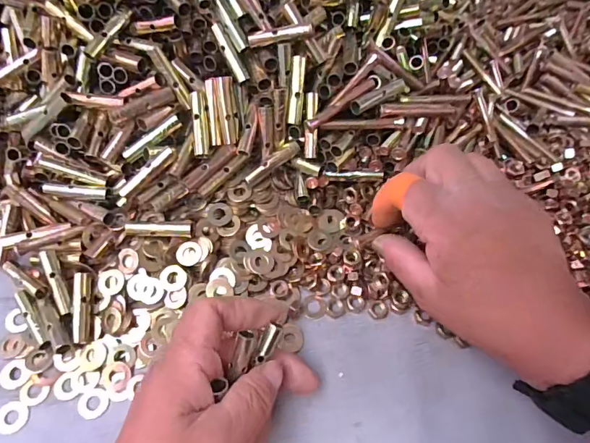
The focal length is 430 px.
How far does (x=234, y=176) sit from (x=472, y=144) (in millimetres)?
187

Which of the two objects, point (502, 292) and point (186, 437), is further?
point (502, 292)

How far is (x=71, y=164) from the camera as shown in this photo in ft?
0.951

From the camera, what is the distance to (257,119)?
0.962 feet

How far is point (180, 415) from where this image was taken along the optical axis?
0.598ft

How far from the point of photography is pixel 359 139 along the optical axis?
0.998ft

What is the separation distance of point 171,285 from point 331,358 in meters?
0.112

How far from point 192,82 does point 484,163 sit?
0.648ft

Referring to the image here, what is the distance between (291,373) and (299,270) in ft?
0.235

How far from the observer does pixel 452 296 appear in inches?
9.12

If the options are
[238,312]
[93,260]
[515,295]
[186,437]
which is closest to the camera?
[186,437]

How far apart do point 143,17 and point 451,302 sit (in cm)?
26.6

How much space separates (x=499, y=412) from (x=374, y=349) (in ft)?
0.259

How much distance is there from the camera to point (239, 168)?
299 mm

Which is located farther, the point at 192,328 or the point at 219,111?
the point at 219,111

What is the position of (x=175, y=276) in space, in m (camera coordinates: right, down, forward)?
(-0.078, 0.035, 0.278)

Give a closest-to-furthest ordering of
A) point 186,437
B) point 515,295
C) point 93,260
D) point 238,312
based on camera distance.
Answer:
1. point 186,437
2. point 515,295
3. point 238,312
4. point 93,260

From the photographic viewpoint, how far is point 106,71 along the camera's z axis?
28.7 cm

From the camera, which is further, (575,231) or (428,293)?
(575,231)

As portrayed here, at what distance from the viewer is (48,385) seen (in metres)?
0.256

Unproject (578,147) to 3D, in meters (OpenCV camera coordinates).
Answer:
(0.221, -0.058, 0.333)

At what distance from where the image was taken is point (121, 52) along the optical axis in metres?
0.292

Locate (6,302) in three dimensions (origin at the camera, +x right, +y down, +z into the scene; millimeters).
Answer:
(-191, 54, 284)
